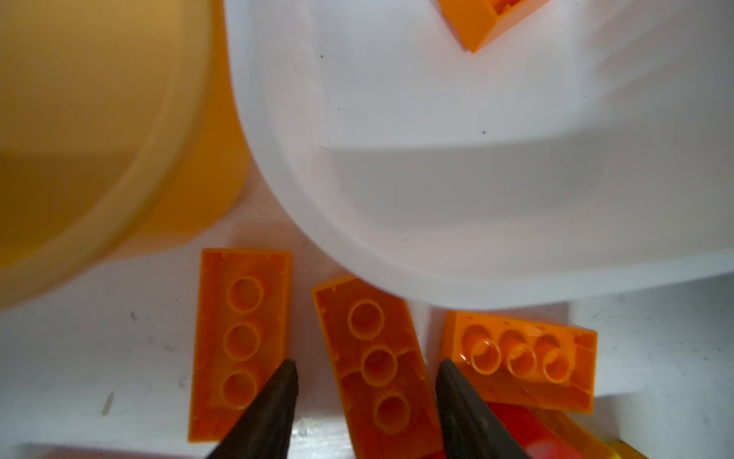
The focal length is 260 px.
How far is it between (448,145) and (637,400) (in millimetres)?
148

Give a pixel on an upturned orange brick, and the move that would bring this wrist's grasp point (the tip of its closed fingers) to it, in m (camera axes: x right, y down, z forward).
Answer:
(377, 369), offset (0.005, -0.003, -0.004)

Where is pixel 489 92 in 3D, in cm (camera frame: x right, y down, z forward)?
(5.9, -5.9, 12.3)

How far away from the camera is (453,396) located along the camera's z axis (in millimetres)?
77

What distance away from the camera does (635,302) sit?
0.128m

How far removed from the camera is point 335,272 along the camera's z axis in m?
0.113

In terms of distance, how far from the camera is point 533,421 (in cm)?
9.6

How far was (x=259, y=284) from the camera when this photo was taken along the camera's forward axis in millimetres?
96

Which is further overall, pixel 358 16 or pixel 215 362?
pixel 358 16

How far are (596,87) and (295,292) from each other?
0.170 meters

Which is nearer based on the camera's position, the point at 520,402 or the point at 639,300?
the point at 520,402

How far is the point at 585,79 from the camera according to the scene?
127mm

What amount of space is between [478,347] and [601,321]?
70 millimetres

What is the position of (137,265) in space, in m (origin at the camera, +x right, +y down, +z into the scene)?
(-0.093, 0.016, 0.105)

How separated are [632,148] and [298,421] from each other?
0.182 m

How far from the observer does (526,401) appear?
0.348ft

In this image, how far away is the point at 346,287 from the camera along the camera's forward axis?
94 mm
